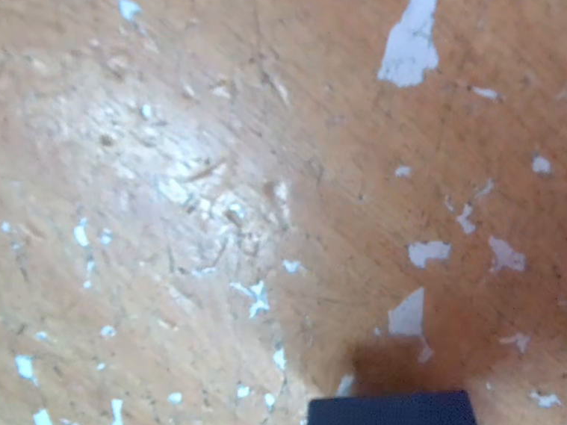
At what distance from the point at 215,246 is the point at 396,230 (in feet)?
0.119

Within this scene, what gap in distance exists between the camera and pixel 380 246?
99 mm

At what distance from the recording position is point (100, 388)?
0.125m

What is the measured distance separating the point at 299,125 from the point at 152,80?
0.088ft

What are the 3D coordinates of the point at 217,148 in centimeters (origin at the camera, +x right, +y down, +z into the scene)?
(-1.1, -1.1, 9.9)

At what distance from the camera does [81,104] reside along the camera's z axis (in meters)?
0.101

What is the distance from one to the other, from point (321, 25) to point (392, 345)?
0.063 meters

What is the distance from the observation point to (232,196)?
0.102m

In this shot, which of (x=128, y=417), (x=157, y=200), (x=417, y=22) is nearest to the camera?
(x=417, y=22)

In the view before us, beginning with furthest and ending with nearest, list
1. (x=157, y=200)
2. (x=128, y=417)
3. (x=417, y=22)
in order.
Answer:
(x=128, y=417) > (x=157, y=200) > (x=417, y=22)

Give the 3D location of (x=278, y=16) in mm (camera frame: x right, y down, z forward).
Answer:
(0, -32, 88)

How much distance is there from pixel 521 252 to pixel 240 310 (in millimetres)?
60

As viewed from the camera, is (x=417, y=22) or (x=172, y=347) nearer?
(x=417, y=22)

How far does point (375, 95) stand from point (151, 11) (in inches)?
1.59

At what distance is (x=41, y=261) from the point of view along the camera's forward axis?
0.115 metres

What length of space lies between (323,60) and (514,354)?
0.071m

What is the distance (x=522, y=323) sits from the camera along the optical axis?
0.326ft

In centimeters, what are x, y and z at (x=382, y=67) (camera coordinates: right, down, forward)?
(1.8, -2.4, 8.7)

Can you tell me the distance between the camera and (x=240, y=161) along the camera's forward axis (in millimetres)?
99

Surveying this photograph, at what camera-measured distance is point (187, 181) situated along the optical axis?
0.102 metres

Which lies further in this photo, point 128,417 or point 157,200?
point 128,417

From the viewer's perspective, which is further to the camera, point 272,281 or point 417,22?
point 272,281

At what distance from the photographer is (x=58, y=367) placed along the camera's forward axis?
12.4 cm
